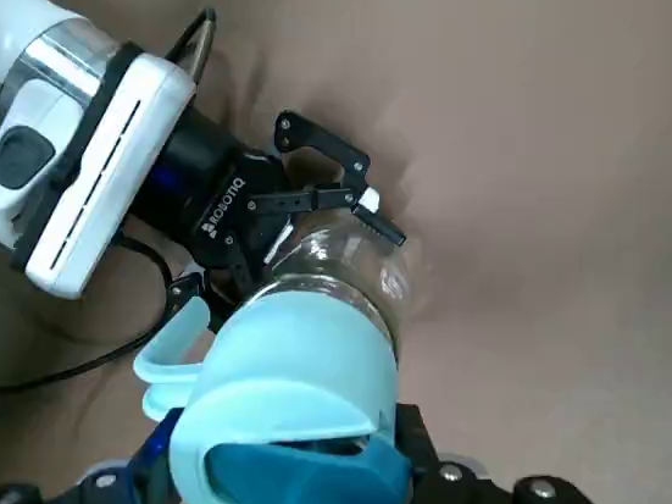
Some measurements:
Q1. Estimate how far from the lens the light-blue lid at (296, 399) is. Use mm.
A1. 113

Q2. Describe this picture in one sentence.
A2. A gripper at the bottom edge holds a light-blue plastic piece with a handle by a clear container, which a black Robotiq gripper on another robot arm is also gripping, above a plain brownish surface.

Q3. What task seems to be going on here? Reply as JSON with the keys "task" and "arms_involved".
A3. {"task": "putting a light-blue lid on a clear container or taking it off", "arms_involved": 2}

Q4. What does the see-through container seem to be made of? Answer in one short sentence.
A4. It looks like clear glass or clear plastic.

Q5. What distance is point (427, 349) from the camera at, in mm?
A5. 327

